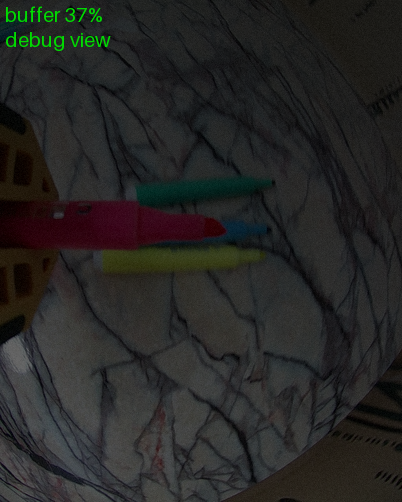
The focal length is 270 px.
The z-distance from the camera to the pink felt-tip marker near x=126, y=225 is 2.4 inches.
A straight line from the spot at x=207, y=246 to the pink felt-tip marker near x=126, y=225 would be 5.0 inches long.
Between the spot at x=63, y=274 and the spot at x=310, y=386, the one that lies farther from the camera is the spot at x=310, y=386.
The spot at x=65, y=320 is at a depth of 5.8 inches.
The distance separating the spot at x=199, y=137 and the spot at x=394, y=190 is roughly 12.2 inches.
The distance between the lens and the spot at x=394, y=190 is 12.1 inches.
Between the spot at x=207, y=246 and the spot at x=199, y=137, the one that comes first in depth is the spot at x=207, y=246.
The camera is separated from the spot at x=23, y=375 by 5.0 inches.
